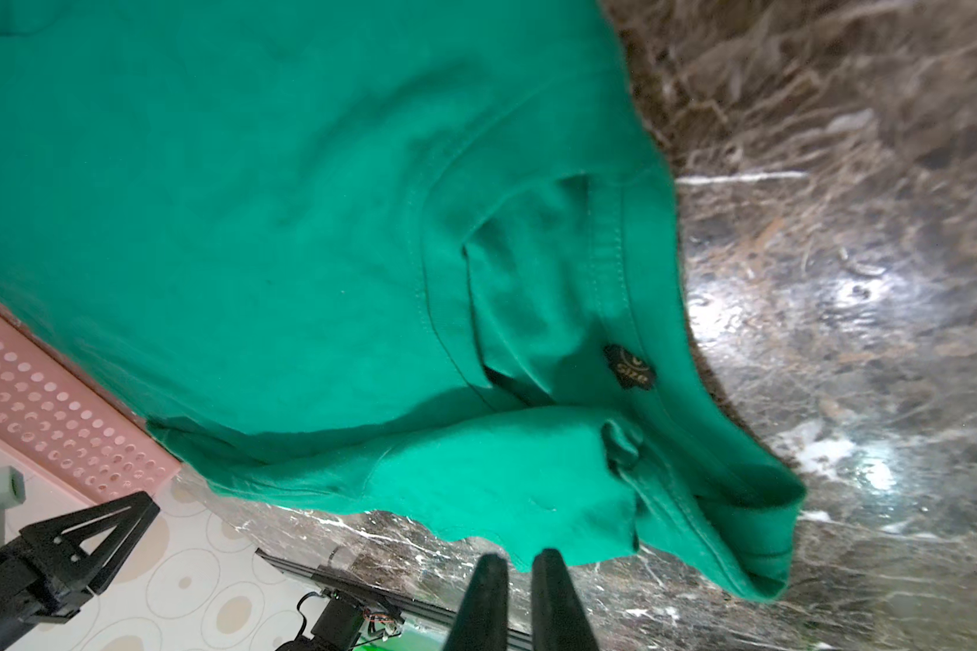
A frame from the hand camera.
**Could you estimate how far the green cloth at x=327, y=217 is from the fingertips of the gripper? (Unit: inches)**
5.2in.

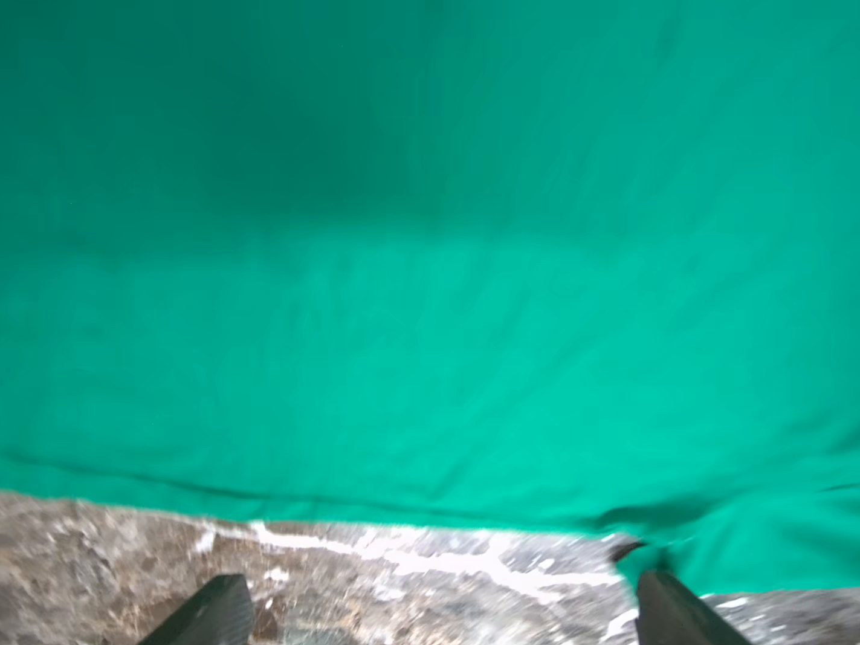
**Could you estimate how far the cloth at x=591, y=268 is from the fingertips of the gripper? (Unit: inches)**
6.2in.

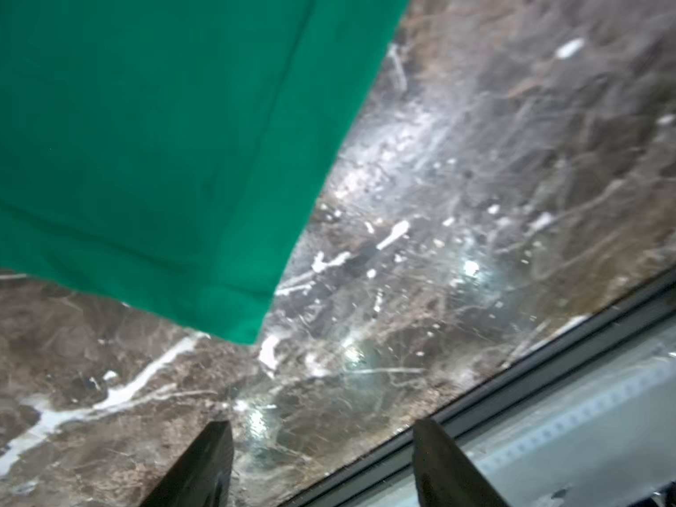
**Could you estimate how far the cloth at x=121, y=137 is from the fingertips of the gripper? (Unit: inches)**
3.9in.

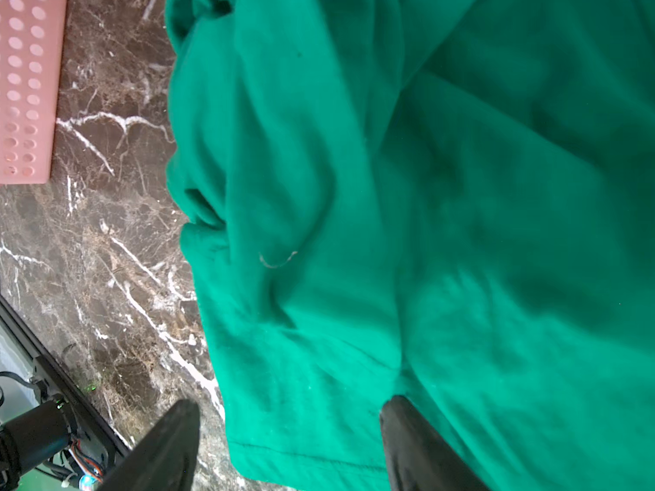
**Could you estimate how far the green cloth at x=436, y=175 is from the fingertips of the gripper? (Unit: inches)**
4.4in.

